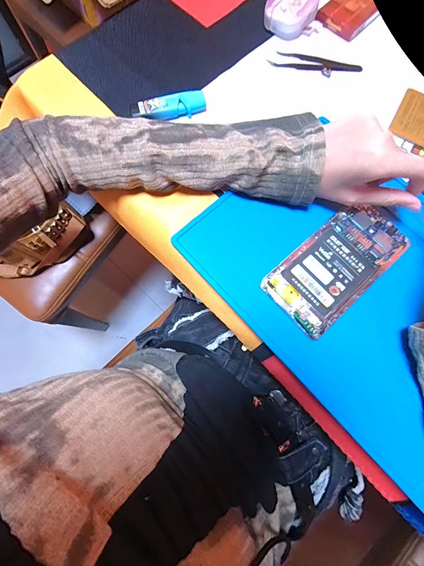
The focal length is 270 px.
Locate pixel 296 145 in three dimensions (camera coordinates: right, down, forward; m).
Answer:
(0.076, -0.124, 0.239)

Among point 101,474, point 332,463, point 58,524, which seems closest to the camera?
point 58,524

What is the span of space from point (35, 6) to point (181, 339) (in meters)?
1.152

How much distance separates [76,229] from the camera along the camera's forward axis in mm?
507

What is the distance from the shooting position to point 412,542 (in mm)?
497

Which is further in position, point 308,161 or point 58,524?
point 308,161

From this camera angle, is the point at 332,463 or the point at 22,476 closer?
the point at 22,476

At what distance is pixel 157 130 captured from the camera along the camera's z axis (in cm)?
23.5

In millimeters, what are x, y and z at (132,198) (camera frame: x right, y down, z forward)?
(-82, -88, 272)

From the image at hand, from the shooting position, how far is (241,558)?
20.0cm

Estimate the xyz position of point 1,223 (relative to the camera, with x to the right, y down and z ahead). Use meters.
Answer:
(-0.162, -0.046, 0.200)

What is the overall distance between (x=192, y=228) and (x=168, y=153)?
2.80 inches

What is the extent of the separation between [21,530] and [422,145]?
45.1 cm

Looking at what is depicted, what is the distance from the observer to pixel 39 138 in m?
0.222

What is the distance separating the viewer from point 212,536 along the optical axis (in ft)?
0.618

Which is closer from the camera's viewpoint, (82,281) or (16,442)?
(16,442)

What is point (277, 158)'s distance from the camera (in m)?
0.240

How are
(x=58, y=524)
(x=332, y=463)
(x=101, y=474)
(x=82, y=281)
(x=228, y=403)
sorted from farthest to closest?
1. (x=82, y=281)
2. (x=332, y=463)
3. (x=228, y=403)
4. (x=101, y=474)
5. (x=58, y=524)

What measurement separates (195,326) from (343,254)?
201mm

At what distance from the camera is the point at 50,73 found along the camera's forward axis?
0.324 metres

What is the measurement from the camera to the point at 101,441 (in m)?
0.181

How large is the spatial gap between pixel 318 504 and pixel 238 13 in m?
0.617

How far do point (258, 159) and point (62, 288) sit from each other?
51.0cm
